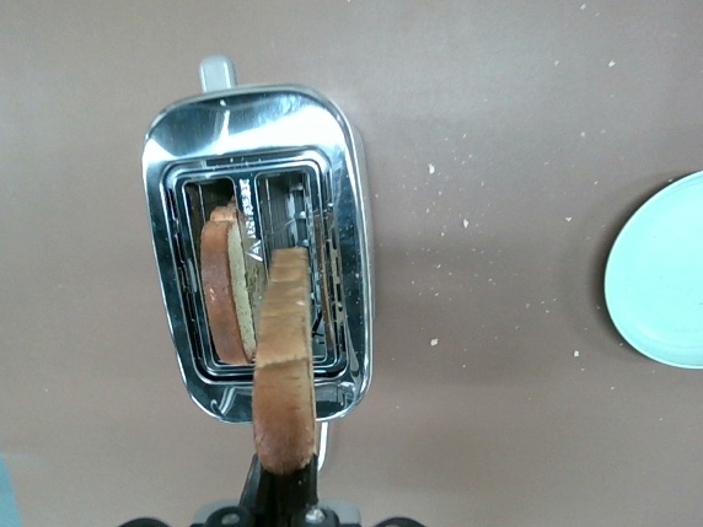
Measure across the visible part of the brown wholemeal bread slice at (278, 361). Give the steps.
True size ≈ 1.6 cm
Opposite edges: (254, 363), (312, 360)
Apparent size = √((312 − 254)² + (363 − 360)²) = 58 px
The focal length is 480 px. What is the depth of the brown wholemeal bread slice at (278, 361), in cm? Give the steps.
Depth = focal length × true size ÷ apparent size = 480 × 1.6 ÷ 58 = 13.2 cm
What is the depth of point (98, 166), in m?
0.518
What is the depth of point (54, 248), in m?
0.554
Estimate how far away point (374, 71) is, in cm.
45.7
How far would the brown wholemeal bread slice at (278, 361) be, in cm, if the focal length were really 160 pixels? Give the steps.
Depth = focal length × true size ÷ apparent size = 160 × 1.6 ÷ 58 = 4.4 cm
